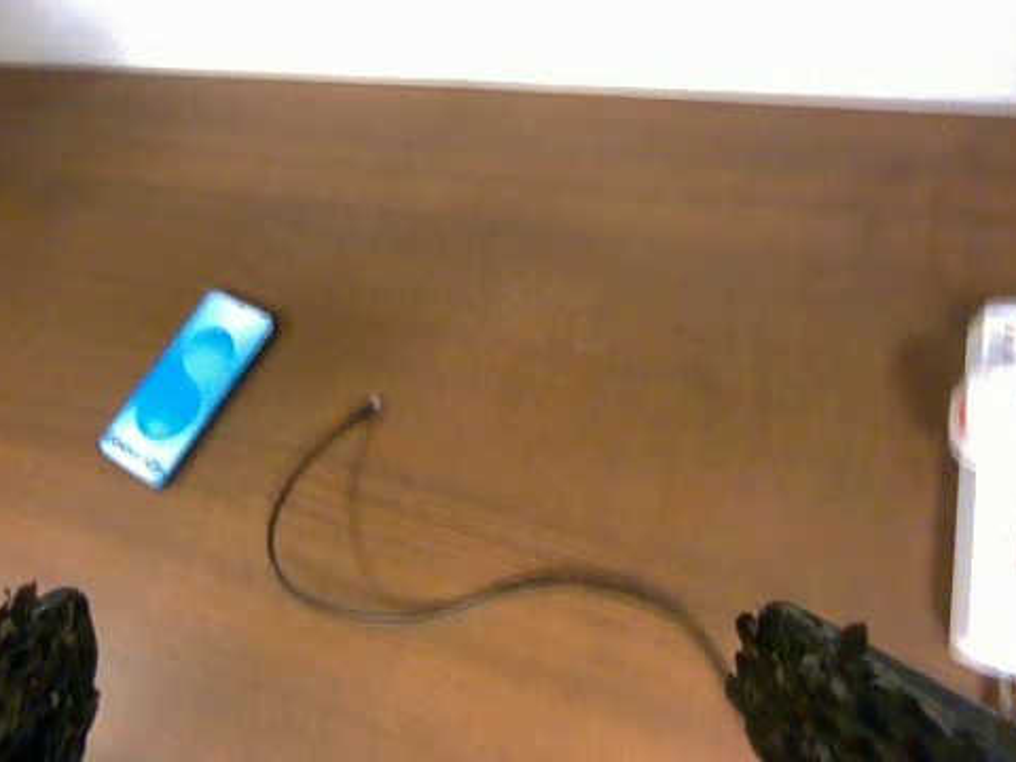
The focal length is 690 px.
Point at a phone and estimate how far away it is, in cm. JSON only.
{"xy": [164, 420], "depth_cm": 52.6}
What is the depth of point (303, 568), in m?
0.46
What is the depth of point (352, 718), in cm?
41.1
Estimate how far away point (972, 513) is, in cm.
36.8
